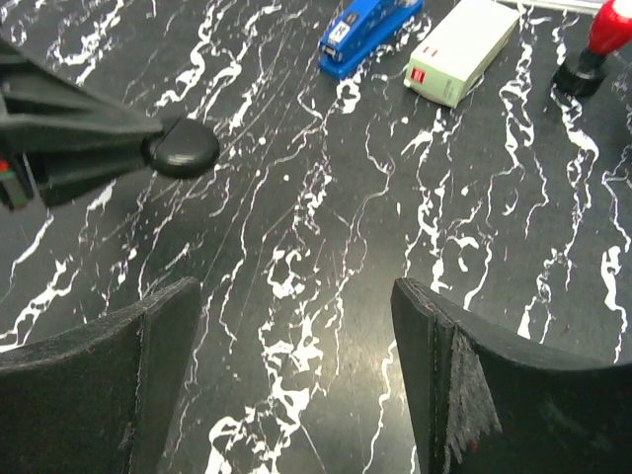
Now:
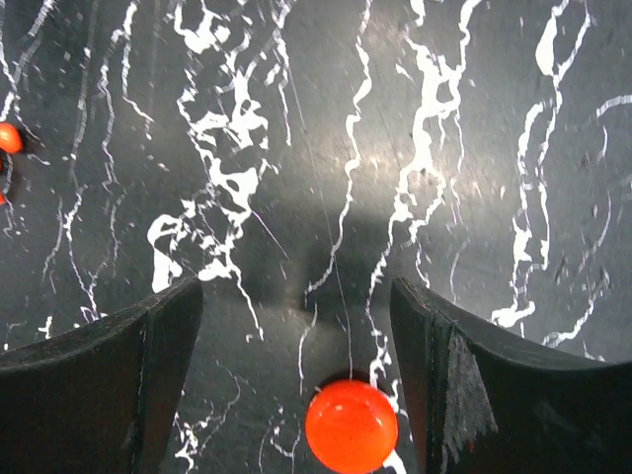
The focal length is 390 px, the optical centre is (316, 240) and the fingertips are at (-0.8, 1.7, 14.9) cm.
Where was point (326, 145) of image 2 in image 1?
[365, 379]
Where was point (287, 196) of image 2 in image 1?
[331, 415]
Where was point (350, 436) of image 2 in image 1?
out of view
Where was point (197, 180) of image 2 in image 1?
[260, 391]
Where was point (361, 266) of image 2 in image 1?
out of view
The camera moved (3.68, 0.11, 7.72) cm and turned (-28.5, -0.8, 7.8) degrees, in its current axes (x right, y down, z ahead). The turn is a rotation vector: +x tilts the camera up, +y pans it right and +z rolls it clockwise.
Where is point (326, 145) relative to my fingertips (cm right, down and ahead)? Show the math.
Same point in image 1: (365, 379)
Lens distortion: small
Corrected for the turn = (365, 379) rotated by (28.5, 0.8, -7.8) degrees = (373, 172)
Disparity in x = 373 − 326 = 47 px
Pixels from centre = 373 − 316 = 57 px
Depth = (focal length × move right − pixels from centre × move ahead) ÷ disparity = (390 × 3.68 − 57 × 7.72) ÷ 47 = (1435.2 − 440.04) ÷ 47 = 995.16 ÷ 47 = 21.2 cm
Right of the camera = (x − centre x) × depth ÷ focal length = (326 − 316) × 21.2 ÷ 390 = 0.5 cm
Down from the camera = (y − centre y) × depth ÷ focal length = (145 − 240) × 21.2 ÷ 390 = -5.2 cm
Offset = (right, down, depth) − fingertips = (0.5, -5.2, 21.2) − (-0.8, 1.7, 14.9) = (1.3, -6.9, 6.3) cm
Between the fingers? no
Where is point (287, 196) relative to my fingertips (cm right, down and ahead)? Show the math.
Same point in image 1: (331, 415)
Lens distortion: small
Corrected for the turn = (331, 415) rotated by (28.5, 0.8, -7.8) degrees = (344, 207)
Disparity in x = 344 − 287 = 57 px
Pixels from centre = 344 − 316 = 28 px
Depth = (focal length × move right − pixels from centre × move ahead) ÷ disparity = (390 × 3.68 − 28 × 7.72) ÷ 57 = (1435.2 − 216.16) ÷ 57 = 1219.04 ÷ 57 = 21.4 cm
Right of the camera = (x − centre x) × depth ÷ focal length = (287 − 316) × 21.4 ÷ 390 = -1.6 cm
Down from the camera = (y − centre y) × depth ÷ focal length = (196 − 240) × 21.4 ÷ 390 = -2.4 cm
Offset = (right, down, depth) − fingertips = (-1.6, -2.4, 21.4) − (-0.8, 1.7, 14.9) = (-0.8, -4.1, 6.5) cm
Between the fingers? no
